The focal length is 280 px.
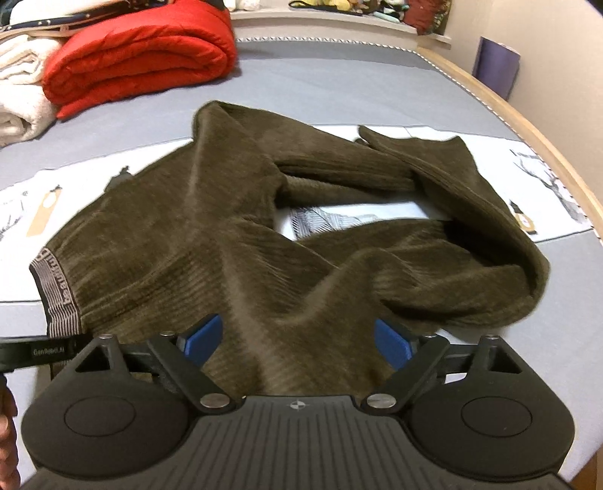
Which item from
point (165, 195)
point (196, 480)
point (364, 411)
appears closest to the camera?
point (196, 480)

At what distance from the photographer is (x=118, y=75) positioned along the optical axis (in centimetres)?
52.7

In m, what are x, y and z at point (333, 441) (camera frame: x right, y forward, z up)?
(0.006, 0.046, -0.036)

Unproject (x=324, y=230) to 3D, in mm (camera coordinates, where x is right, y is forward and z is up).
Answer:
(28, 345, 30)

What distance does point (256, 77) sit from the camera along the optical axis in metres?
0.653

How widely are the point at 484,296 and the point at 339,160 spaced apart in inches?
9.50

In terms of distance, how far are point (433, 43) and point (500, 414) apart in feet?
5.058

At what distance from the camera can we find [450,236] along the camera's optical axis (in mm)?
336

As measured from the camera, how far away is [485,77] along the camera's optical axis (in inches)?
33.94

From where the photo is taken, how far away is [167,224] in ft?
1.059

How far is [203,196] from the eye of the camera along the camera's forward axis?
338mm

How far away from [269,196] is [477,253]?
0.901 feet

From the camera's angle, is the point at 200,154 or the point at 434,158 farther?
the point at 434,158

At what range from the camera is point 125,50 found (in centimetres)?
46.2

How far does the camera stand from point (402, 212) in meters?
0.373

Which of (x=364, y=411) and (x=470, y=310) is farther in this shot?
(x=470, y=310)

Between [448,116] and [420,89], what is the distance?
0.166m

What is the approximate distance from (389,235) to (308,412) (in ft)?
0.983

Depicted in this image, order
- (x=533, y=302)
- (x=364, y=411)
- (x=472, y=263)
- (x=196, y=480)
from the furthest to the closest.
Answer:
(x=472, y=263), (x=533, y=302), (x=364, y=411), (x=196, y=480)

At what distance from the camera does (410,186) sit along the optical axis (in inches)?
14.86

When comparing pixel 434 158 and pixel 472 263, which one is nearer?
pixel 472 263

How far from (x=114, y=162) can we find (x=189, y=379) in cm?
52.2

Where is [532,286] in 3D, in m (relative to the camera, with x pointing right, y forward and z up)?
(0.216, 0.198, -0.030)
